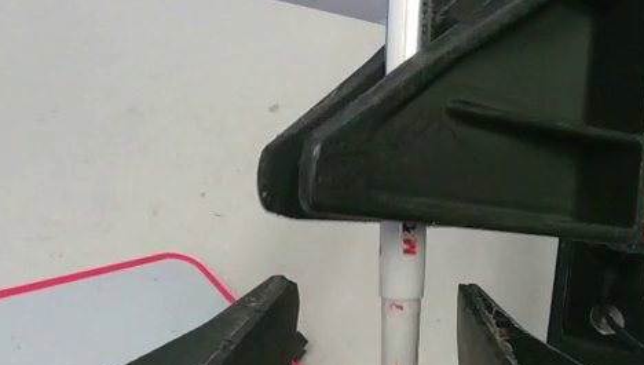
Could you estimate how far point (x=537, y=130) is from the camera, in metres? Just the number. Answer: 0.124
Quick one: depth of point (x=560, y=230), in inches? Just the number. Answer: 5.0
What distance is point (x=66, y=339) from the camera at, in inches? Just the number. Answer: 15.0
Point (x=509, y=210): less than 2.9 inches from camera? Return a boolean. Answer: false
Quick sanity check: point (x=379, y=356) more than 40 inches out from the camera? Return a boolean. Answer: false
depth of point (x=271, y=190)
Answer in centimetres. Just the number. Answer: 11.8
